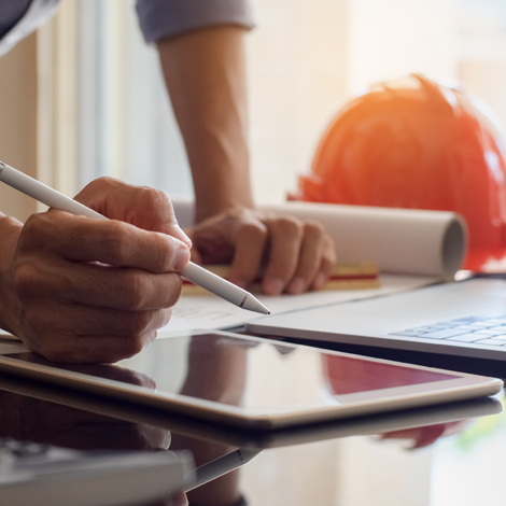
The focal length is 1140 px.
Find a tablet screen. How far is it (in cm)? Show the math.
Location: (267, 373)
Edges: (118, 363), (454, 376)
Apparent span = sqrt((454 - 118)**2 + (376 - 363)**2) = 336 px
Physical span ~ 17.9 cm
Distance from the camera = focal length * physical span / apparent span = 1140 * 17.9 / 336 = 60.7 cm
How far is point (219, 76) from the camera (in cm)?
105.8
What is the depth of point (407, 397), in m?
0.580
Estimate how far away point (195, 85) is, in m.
1.058
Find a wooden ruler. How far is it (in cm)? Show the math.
Location: (336, 279)
Edges: (183, 283), (377, 275)
Apparent span = sqrt((377 - 183)**2 + (283 - 275)**2) = 194 px
Physical span ~ 16.0 cm
Distance from the camera = focal length * physical span / apparent span = 1140 * 16.0 / 194 = 94.0 cm
